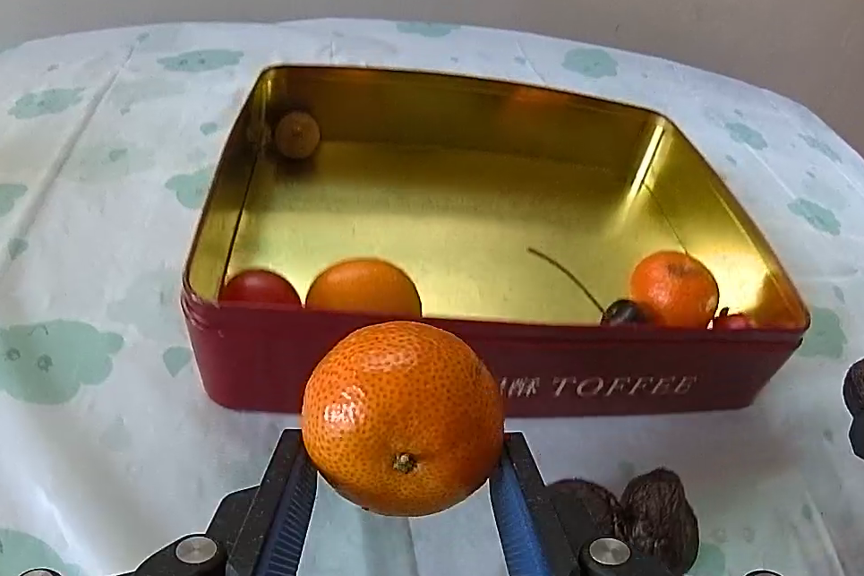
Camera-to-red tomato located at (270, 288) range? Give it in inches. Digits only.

7.4

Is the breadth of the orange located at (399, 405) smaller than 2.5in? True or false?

true

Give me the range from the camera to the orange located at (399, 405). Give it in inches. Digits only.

3.9

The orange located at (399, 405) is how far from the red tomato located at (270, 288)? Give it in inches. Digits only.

4.0

